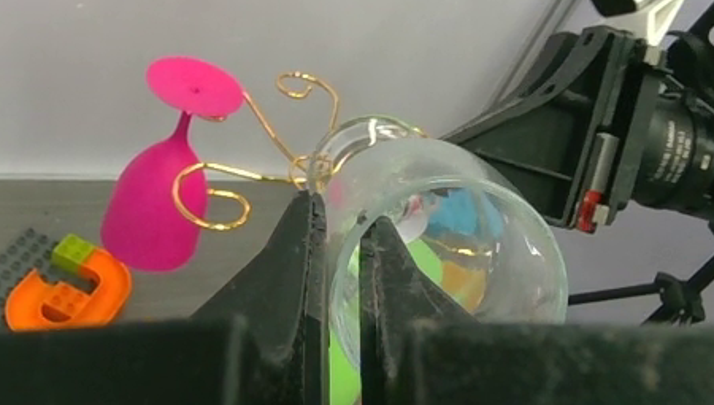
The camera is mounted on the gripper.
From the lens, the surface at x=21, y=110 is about 0.80 metres away.
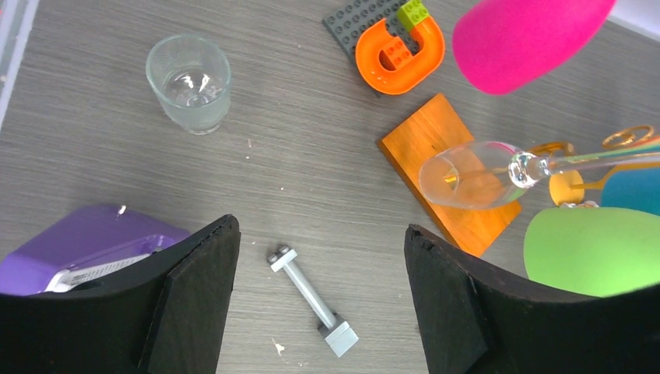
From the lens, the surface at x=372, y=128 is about 0.46 metres away.
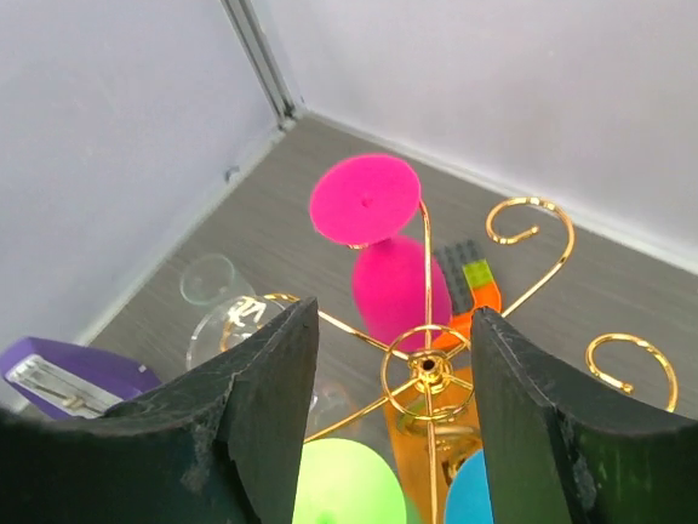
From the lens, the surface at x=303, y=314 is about 0.13 metres away.
